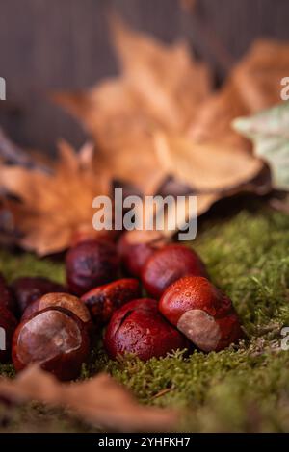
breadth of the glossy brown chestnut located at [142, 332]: 3cm
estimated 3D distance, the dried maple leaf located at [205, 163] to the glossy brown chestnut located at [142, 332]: 15cm
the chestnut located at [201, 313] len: 3cm
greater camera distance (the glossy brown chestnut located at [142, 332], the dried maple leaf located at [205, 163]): The dried maple leaf
